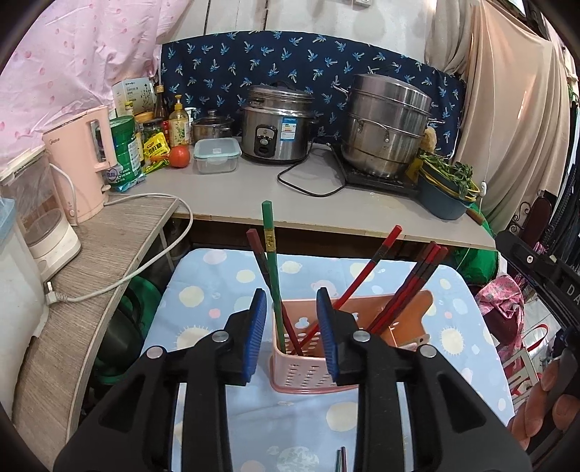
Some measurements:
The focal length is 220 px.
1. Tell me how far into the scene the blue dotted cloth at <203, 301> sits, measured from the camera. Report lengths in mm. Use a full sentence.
The z-distance from the camera to the blue dotted cloth at <203, 301> is 351 millimeters.
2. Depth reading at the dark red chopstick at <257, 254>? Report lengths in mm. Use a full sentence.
The camera sees the dark red chopstick at <257, 254> at a depth of 181 millimeters.
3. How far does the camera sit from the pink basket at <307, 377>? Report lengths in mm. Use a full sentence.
The depth of the pink basket at <307, 377> is 205 millimeters.
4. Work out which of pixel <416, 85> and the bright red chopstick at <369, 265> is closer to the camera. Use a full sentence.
Comparing pixel <416, 85> and the bright red chopstick at <369, 265>, the smaller distance from the camera belongs to the bright red chopstick at <369, 265>.
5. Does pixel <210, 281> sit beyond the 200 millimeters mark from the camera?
Yes
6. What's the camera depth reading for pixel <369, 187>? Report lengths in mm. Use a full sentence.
Relative to the camera, pixel <369, 187> sits at a depth of 689 millimeters.
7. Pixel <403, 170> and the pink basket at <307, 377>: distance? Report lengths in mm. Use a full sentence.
The direct distance between pixel <403, 170> and the pink basket at <307, 377> works out to 698 millimeters.
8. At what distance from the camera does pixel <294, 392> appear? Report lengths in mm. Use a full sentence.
The picture puts pixel <294, 392> at a depth of 246 millimeters.
